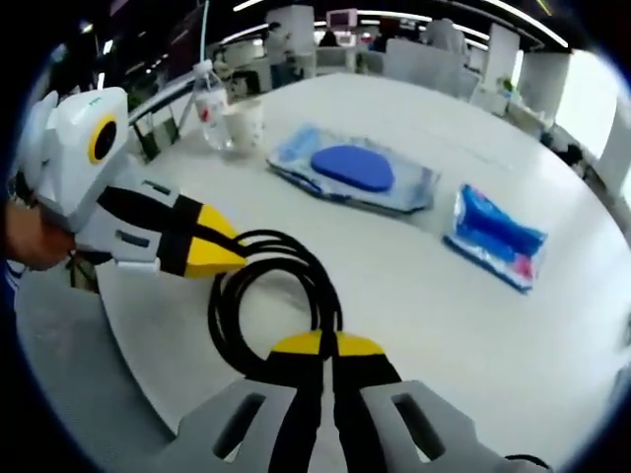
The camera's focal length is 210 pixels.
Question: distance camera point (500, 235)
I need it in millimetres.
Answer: 171 millimetres

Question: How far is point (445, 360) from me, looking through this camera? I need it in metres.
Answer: 0.126 metres

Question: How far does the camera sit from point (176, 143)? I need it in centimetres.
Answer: 40.4 centimetres

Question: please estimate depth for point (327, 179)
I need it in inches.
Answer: 9.6 inches

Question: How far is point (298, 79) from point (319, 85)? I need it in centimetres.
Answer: 301.2 centimetres

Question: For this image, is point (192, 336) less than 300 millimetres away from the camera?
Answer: Yes

